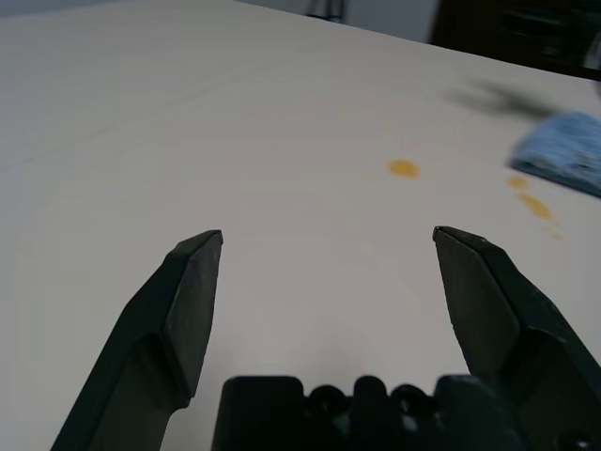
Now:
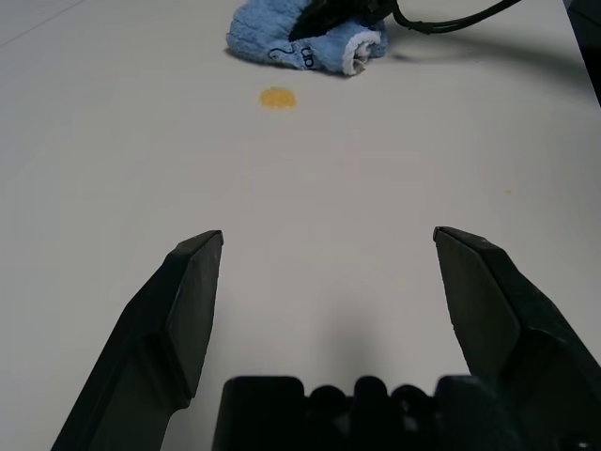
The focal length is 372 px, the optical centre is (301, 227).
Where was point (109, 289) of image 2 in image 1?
[245, 301]
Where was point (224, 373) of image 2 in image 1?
hidden
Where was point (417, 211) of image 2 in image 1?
hidden
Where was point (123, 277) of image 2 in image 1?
[258, 294]
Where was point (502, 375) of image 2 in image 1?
on the gripper
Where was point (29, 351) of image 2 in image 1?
hidden
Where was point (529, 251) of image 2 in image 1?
out of view
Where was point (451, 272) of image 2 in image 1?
on the gripper
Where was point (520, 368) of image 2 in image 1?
on the gripper
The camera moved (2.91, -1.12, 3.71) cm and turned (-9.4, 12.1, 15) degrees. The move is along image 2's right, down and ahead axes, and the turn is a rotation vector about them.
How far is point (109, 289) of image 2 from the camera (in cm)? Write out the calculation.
Match in image 1: (245, 301)
Lens distortion: small
Without the rotation = (245, 301) rotated by (9.4, -12.1, -15) degrees = (178, 264)
Parallax in x = 178 - 109 = 69 px
Pixels from centre = 178 - 301 = -123 px
Depth = (focal length * move right - pixels from centre * move ahead) / parallax = (372 * 2.91 - (-123) * 3.71) / 69 = (1082.52 - (-456.33)) / 69 = 1538.85 / 69 = 22.3 cm
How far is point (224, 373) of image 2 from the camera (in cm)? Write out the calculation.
Match in image 1: hidden, so can't triangulate
Estimated depth: about 18.9 cm
